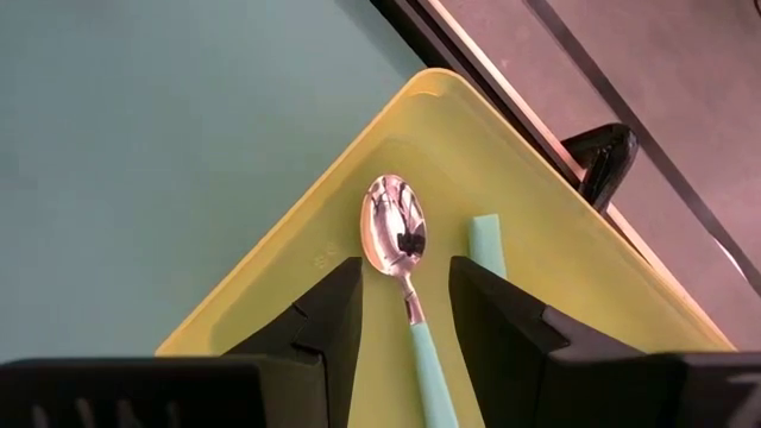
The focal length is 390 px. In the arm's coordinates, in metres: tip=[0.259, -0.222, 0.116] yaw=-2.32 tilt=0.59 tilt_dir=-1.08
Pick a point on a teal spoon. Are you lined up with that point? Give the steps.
Teal spoon: at (403, 255)
Where the gripper would land: (353, 286)
Gap right in the picture ≈ 0.020 m
Gap up in the picture ≈ 0.015 m
Picture right, in the arm's axes = (cos(yaw), sin(yaw)) = (cos(-2.32), sin(-2.32)) = (-0.681, -0.732)
Picture up, in the arm's axes = (-sin(yaw), cos(yaw)) = (0.732, -0.681)
Move = gap right × picture right + gap up × picture up = 0.020 × (-0.681, -0.732) + 0.015 × (0.732, -0.681) = (-0.003, -0.025) m
Target = tip + move = (0.259, -0.222) + (-0.003, -0.025) = (0.256, -0.247) m
Length of the move = √((-0.003)² + (-0.025)²) = 0.025 m
Lined up (within 0.02 m)? 0.025 ≥ 0.02, so no
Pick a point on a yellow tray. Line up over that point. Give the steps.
Yellow tray: at (535, 239)
Where the gripper would land: (353, 286)
Gap right in the picture ≈ 0.114 m
Gap up in the picture ≈ 0.029 m
Picture right, in the arm's axes = (cos(yaw), sin(yaw)) = (cos(-2.32), sin(-2.32)) = (-0.681, -0.732)
Picture up, in the arm's axes = (-sin(yaw), cos(yaw)) = (0.732, -0.681)
Move = gap right × picture right + gap up × picture up = 0.114 × (-0.681, -0.732) + 0.029 × (0.732, -0.681) = (-0.056, -0.103) m
Target = tip + move = (0.259, -0.222) + (-0.056, -0.103) = (0.203, -0.325) m
Length of the move = √((-0.056)² + (-0.103)²) = 0.117 m
Lined up before the move (within 0.02 m)? 0.117 ≥ 0.02, so no
